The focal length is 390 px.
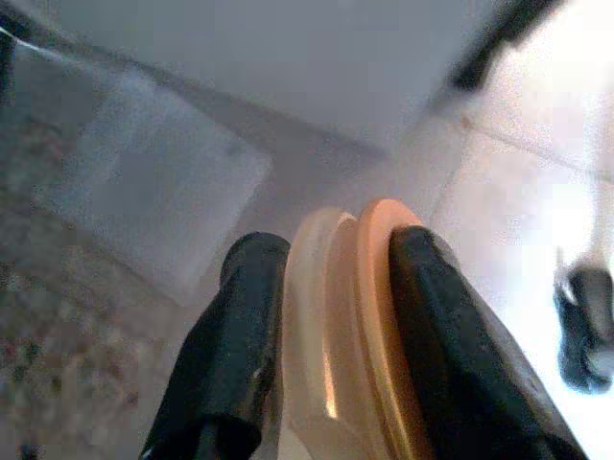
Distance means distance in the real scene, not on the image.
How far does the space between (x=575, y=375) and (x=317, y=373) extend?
0.69 m

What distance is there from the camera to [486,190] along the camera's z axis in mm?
618

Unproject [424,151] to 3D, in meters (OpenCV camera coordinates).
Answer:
(0.180, -0.125, 0.628)

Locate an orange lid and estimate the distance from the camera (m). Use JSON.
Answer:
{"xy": [349, 326], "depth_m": 0.068}

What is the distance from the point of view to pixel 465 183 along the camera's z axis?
2.038 feet

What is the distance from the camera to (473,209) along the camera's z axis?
620 millimetres

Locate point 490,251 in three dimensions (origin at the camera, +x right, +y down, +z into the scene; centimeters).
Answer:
(28.2, 3.6, 61.5)

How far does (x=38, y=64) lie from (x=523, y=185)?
35.19 inches

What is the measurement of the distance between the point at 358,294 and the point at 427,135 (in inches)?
23.84

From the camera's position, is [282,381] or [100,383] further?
[100,383]

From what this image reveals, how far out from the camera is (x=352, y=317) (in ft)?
0.23

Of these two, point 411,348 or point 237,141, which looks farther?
point 237,141

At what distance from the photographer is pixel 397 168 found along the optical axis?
24.87 inches

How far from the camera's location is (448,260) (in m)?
0.07

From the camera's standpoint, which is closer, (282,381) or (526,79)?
(282,381)

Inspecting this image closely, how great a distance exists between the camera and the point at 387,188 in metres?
0.63

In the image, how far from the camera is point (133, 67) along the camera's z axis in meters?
0.67

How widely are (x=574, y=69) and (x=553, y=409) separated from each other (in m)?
0.73
